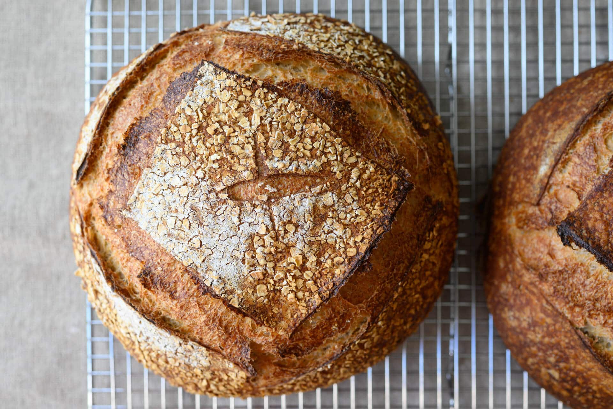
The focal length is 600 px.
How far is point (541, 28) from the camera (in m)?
0.474
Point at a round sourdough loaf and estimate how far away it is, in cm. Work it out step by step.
Pixel: (263, 204)
Endpoints: (95, 305), (429, 103)
Span in pixels = √((429 − 95)² + (305 − 103)²) = 390 px
Actual span ≈ 23.0 cm
Distance = focal length × actual span / span in pixels = 600 × 23.0 / 390 = 35.4 cm
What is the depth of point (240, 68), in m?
0.357
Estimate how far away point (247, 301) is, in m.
0.347
